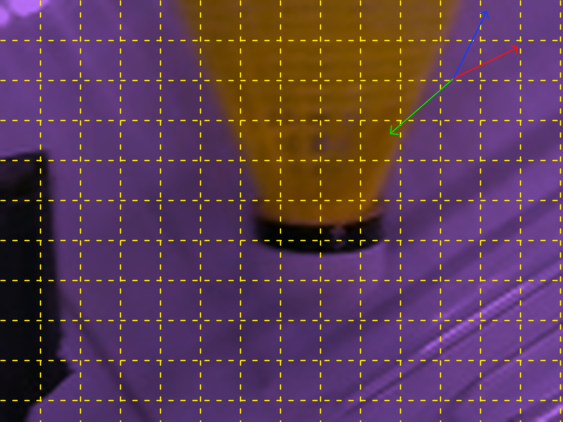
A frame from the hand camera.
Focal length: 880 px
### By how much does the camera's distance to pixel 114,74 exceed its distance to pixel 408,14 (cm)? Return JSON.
{"value_cm": 4.7}

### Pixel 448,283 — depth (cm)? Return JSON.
{"value_cm": 19.5}

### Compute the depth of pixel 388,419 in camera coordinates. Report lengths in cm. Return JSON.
{"value_cm": 19.8}

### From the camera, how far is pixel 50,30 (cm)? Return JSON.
{"value_cm": 19.6}

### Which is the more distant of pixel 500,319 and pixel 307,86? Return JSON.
{"value": "pixel 500,319"}

